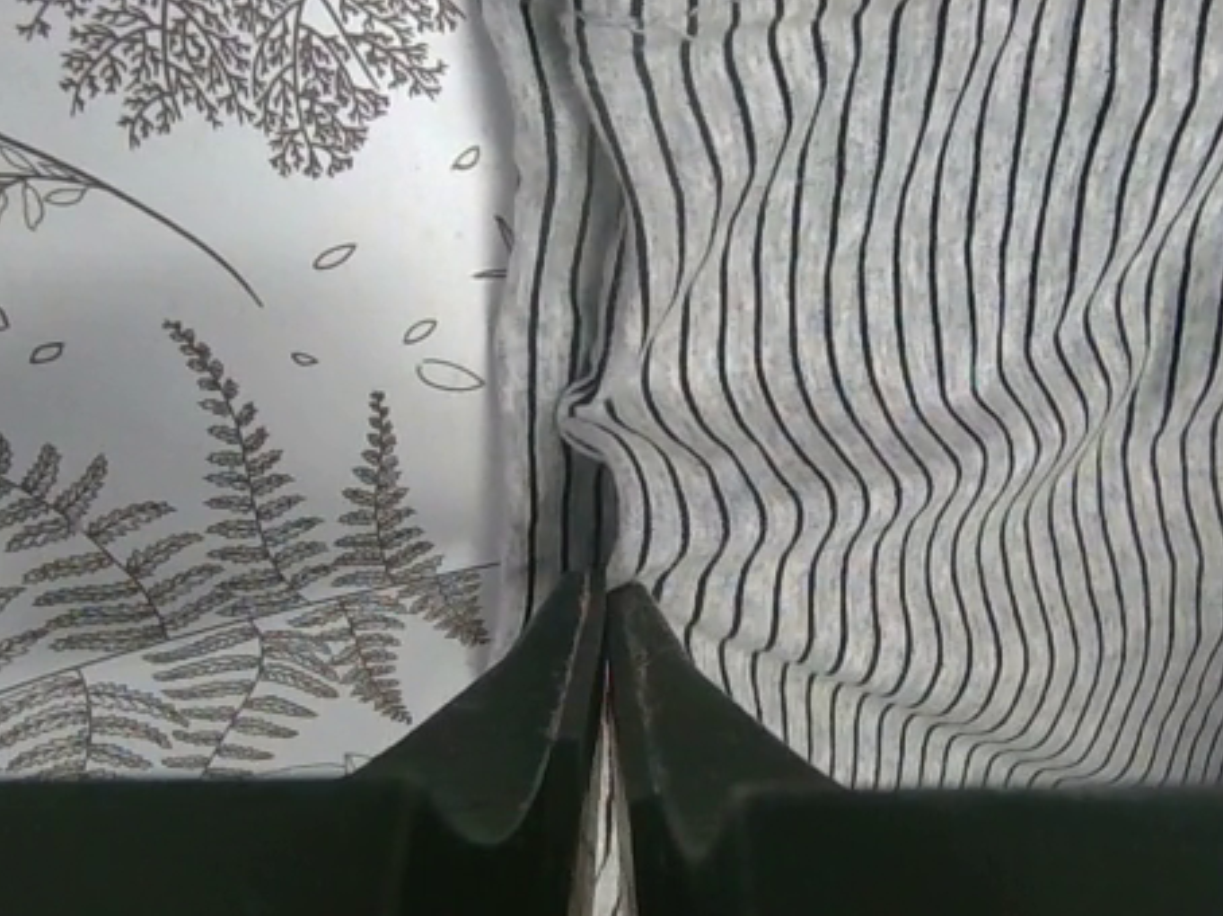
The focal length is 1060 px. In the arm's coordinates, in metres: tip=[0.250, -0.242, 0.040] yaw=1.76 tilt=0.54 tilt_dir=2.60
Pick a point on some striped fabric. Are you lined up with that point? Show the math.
Striped fabric: at (968, 154)
Going straight down, the gripper lands at: (565, 544)
Gap right in the picture ≈ 0.061 m
Gap up in the picture ≈ 0.056 m
Picture right, in the arm's axes = (cos(yaw), sin(yaw)) = (cos(1.76), sin(1.76)) = (-0.188, 0.982)
Picture up, in the arm's axes = (-sin(yaw), cos(yaw)) = (-0.982, -0.188)
Move = gap right × picture right + gap up × picture up = 0.061 × (-0.188, 0.982) + 0.056 × (-0.982, -0.188) = (-0.066, 0.049) m
Goal = tip + move = (0.250, -0.242) + (-0.066, 0.049) = (0.184, -0.193) m
Distance to move = √((-0.066)² + 0.049²) = 0.082 m
Lined up (within 0.02 m)? 0.082 ≥ 0.02, so no
